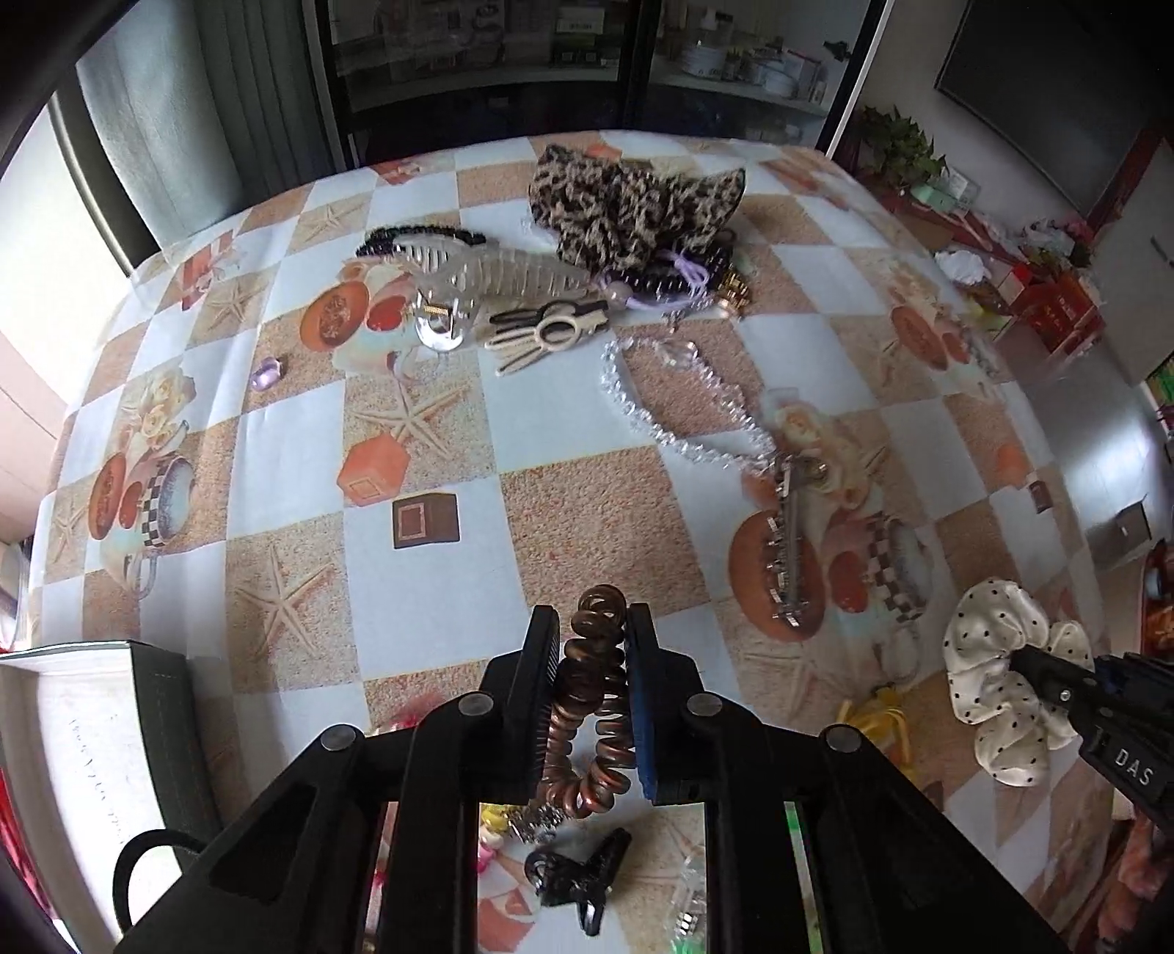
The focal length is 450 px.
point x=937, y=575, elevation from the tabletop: 0 millimetres
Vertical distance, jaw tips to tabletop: 22 millimetres
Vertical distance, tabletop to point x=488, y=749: 77 millimetres
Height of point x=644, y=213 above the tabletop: 40 millimetres
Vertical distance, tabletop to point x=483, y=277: 21 millimetres
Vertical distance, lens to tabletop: 156 millimetres
